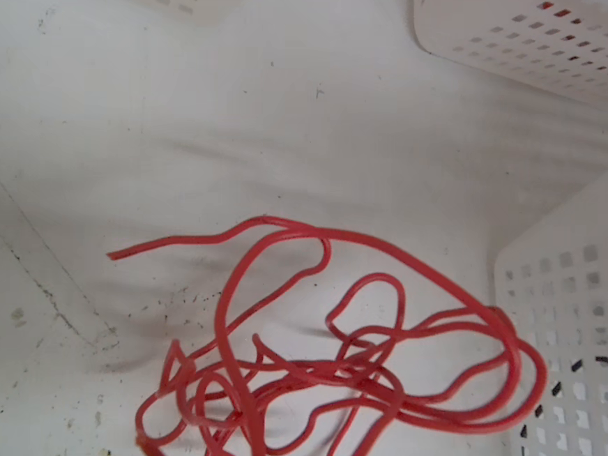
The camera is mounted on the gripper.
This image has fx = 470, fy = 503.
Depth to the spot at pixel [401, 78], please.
28.3 centimetres.
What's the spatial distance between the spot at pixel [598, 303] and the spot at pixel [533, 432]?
7.5 centimetres.
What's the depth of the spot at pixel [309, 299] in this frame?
22.9 centimetres.
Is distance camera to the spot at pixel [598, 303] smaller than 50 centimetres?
Yes.
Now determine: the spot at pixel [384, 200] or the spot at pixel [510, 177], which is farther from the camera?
The spot at pixel [510, 177].
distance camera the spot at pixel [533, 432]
23.6 centimetres.
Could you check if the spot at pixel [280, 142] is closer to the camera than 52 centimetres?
Yes.
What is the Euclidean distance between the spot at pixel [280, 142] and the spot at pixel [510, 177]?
15.0 centimetres.
